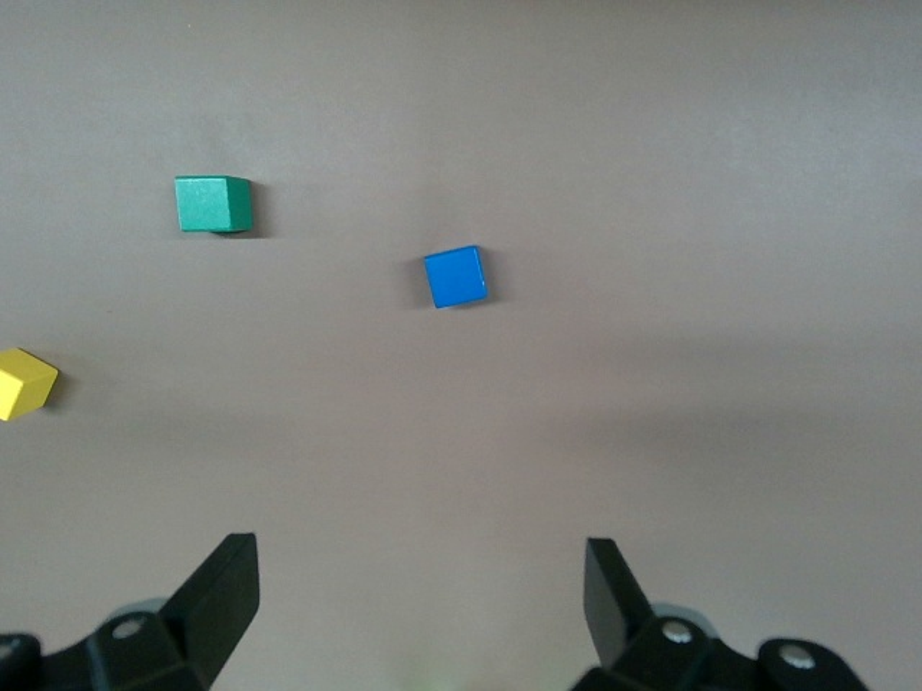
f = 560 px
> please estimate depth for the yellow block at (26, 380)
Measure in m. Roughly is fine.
0.56 m
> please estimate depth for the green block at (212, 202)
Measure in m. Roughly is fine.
0.50 m
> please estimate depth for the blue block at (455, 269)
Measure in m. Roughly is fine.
0.51 m
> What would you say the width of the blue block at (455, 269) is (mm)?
49 mm
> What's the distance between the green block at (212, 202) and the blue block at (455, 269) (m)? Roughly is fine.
0.23 m
